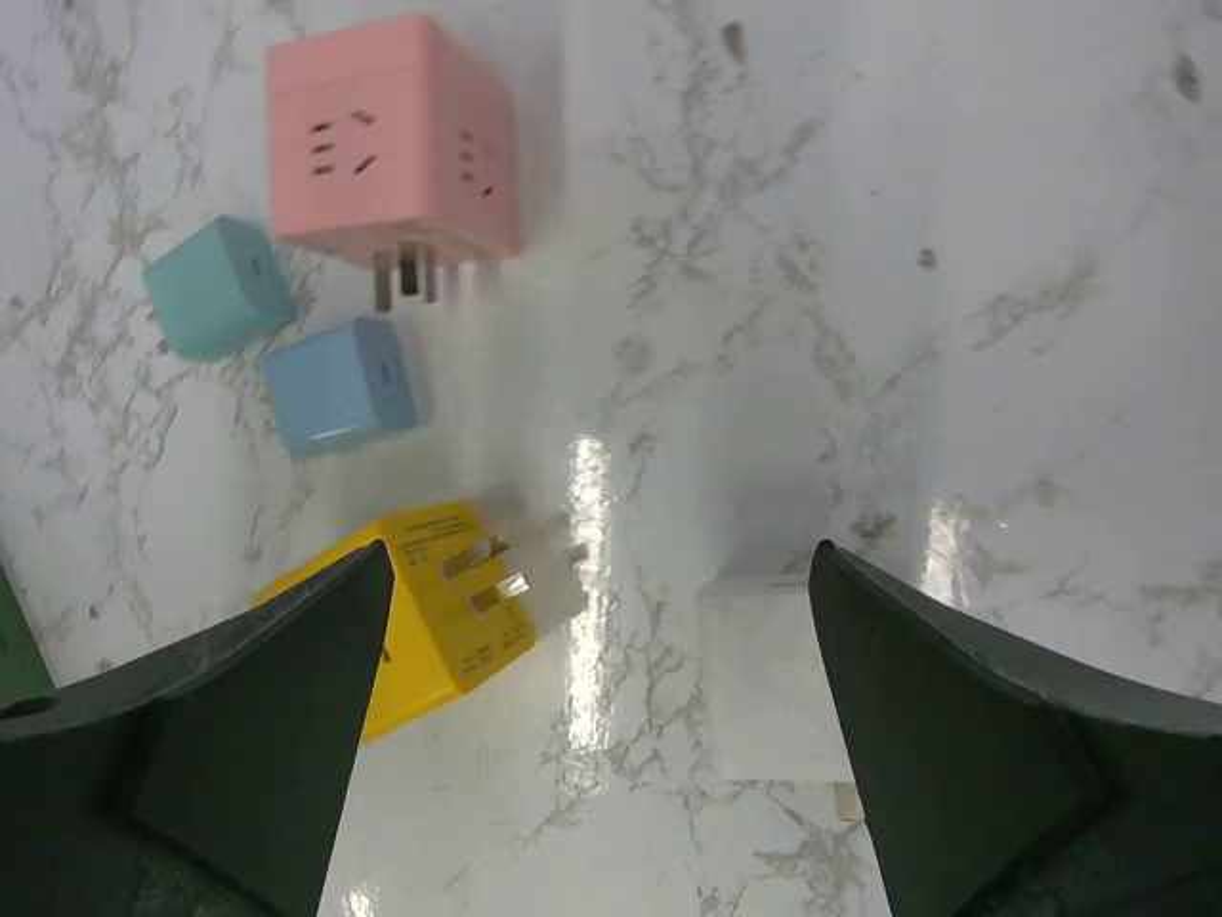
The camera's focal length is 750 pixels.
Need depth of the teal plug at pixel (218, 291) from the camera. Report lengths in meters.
0.275

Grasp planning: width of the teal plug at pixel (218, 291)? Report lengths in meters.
0.047

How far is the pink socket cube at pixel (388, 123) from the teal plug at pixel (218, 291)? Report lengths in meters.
0.107

